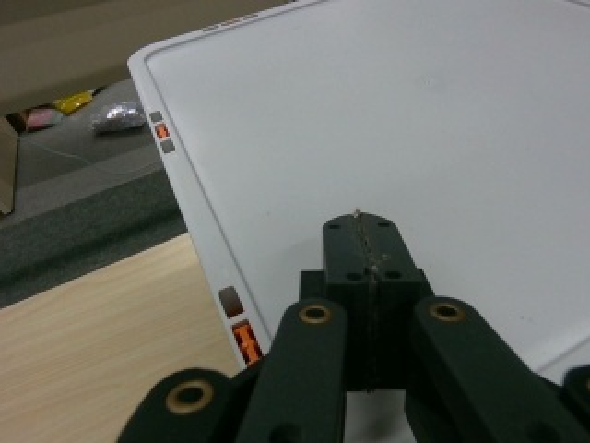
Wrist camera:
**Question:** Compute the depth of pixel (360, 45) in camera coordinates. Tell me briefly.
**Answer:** Pixel (360, 45) is at a depth of 21.5 cm.

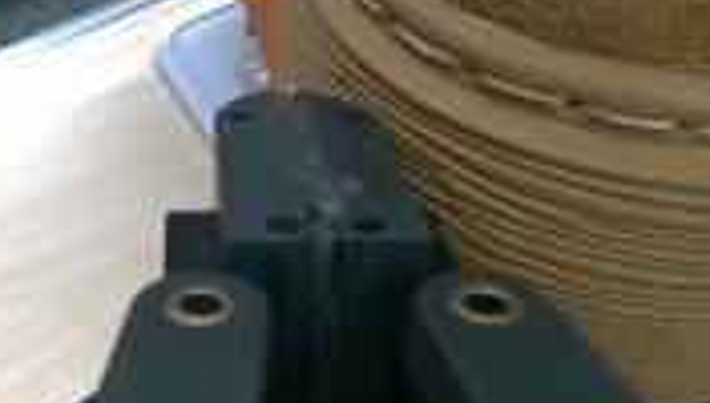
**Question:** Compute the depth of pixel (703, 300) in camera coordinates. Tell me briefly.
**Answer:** Pixel (703, 300) is at a depth of 12.6 cm.

